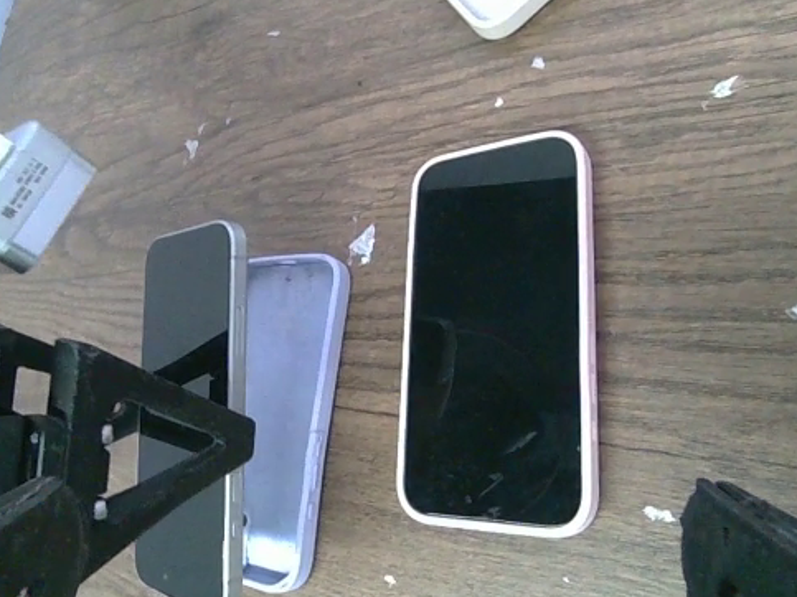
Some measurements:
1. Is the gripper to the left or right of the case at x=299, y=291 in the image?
Right
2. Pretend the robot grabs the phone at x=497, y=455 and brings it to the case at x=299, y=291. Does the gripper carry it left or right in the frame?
Left
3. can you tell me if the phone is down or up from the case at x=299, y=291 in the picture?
Down
